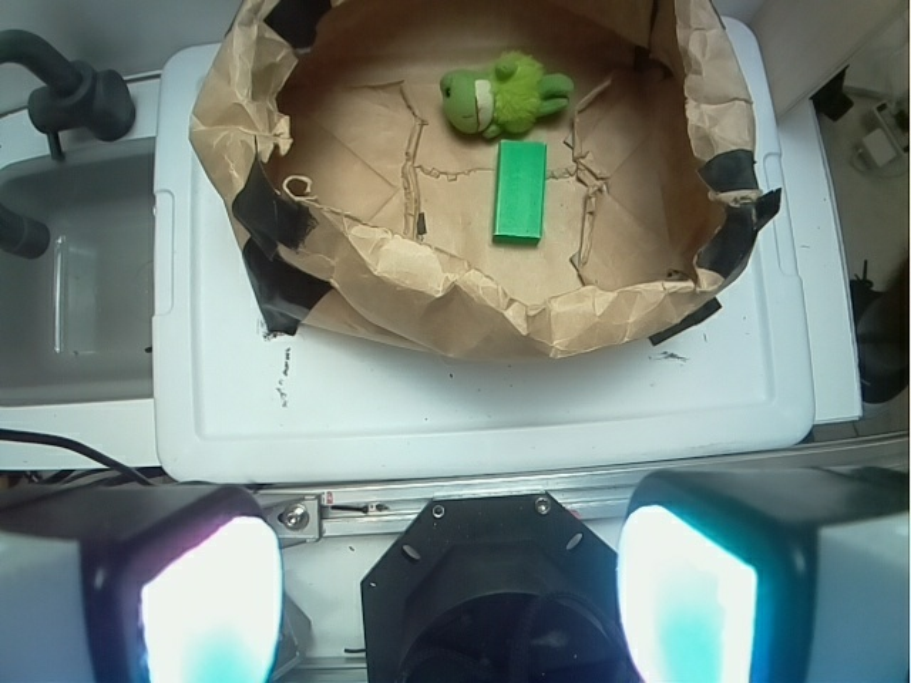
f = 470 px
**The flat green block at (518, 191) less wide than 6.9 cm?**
Yep

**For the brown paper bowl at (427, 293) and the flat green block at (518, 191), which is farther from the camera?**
The flat green block

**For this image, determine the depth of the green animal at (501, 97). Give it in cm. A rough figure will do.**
~27 cm

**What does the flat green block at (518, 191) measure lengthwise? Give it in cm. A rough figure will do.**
~6 cm

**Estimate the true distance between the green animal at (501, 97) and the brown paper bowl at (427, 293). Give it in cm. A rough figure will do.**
~16 cm

